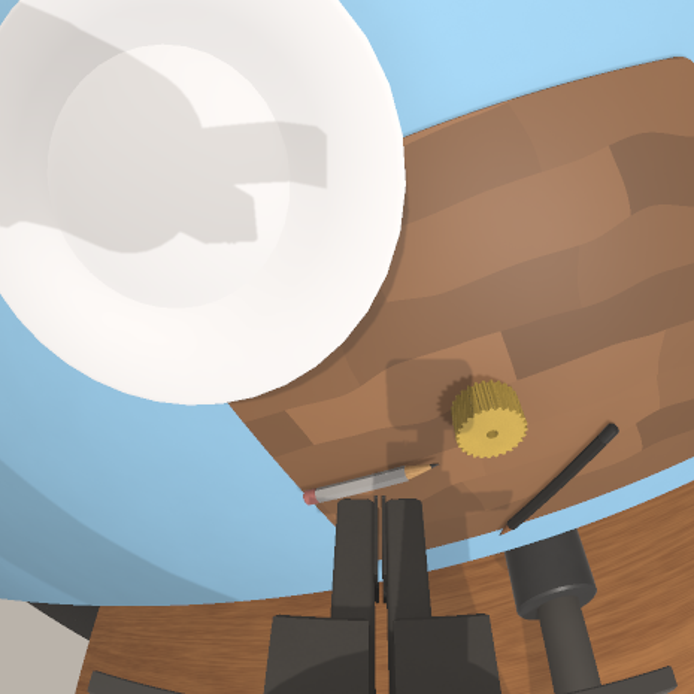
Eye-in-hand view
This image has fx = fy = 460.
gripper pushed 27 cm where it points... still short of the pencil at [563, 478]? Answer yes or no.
no

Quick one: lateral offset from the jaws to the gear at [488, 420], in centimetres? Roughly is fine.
6 right

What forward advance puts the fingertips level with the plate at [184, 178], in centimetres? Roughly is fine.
12

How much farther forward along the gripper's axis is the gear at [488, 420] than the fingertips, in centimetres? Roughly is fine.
10

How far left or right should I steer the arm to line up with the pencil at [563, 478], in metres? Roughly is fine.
0.13 right

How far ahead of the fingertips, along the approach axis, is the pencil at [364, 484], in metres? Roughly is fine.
0.12

